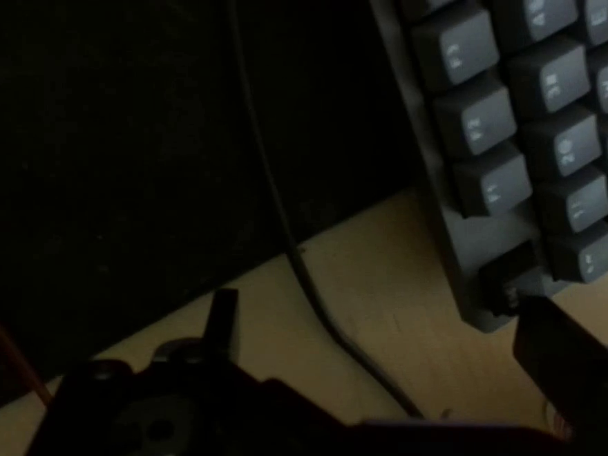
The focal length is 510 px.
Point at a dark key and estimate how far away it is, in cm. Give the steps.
Location: (562, 140)
Endpoints: (556, 114), (569, 174)
Size in the image = sqrt((569 - 556)^2 + (174 - 114)^2) = 61 px
Real size: about 1.7 cm
Distance = focal length * real size / size in the image = 510 * 1.7 / 61 = 14.2 cm
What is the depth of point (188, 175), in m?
0.149
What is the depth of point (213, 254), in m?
0.159
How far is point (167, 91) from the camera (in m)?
0.141
